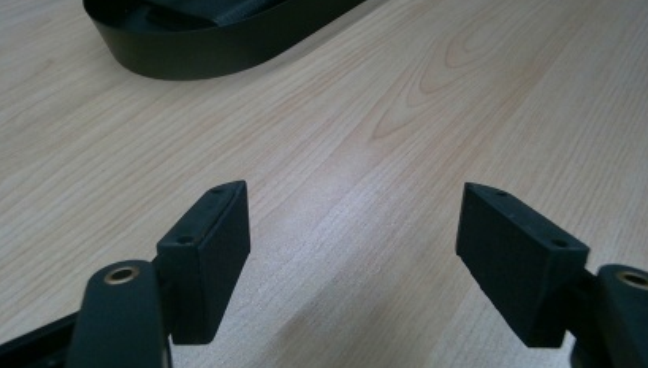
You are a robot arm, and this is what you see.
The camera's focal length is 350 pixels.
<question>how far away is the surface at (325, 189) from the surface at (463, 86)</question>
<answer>~105 mm</answer>
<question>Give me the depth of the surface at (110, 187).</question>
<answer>~164 mm</answer>
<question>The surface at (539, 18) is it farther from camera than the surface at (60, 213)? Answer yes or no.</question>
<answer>yes</answer>
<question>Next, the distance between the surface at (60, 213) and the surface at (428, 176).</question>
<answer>~170 mm</answer>
